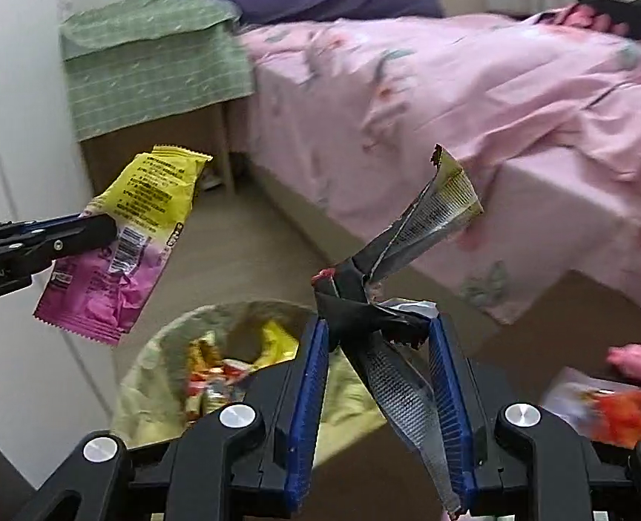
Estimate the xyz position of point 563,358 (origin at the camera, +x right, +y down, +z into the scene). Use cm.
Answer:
(20.7, 9.0, 35.2)

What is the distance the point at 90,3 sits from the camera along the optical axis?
1547 millimetres

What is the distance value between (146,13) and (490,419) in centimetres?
175.6

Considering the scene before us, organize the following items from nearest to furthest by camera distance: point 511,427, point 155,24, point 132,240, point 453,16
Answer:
point 511,427 < point 132,240 < point 155,24 < point 453,16

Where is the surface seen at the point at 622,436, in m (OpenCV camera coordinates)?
(0.202, 0.129, 0.249)

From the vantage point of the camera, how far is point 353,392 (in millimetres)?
373

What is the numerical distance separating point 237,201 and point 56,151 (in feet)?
2.838

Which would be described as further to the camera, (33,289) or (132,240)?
(33,289)

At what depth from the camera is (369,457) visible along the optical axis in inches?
11.96

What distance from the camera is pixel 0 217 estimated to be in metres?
0.541

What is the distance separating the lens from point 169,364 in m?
0.446

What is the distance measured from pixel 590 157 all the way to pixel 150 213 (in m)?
0.524

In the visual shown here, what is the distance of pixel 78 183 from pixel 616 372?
4.777 feet

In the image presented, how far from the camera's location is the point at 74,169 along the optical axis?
1.270m

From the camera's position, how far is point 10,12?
0.647 meters

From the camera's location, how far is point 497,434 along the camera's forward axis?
0.248 feet

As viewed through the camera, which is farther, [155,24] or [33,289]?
[155,24]
